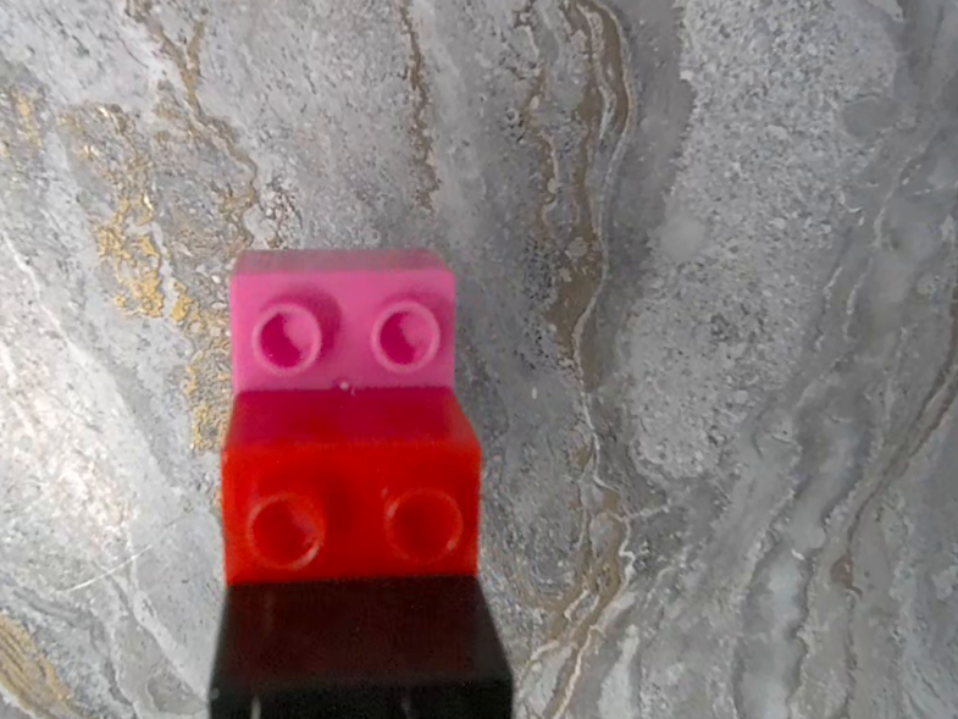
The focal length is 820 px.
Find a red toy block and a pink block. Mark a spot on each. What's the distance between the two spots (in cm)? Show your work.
Red toy block: pixel (352, 471), depth ≈ 9.6 cm
Pink block: pixel (344, 319), depth ≈ 10.7 cm
Difference in the image plane ≈ 1.7 cm
Depth difference = 10.7 − 9.6 = 1.1 cm
Straight-line distance = √(difference in the image plane² + depth difference²) = √(1.7² + 1.1²) = 2.0 cm
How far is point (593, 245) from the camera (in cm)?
21.0
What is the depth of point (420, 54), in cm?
19.4
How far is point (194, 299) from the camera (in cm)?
20.1
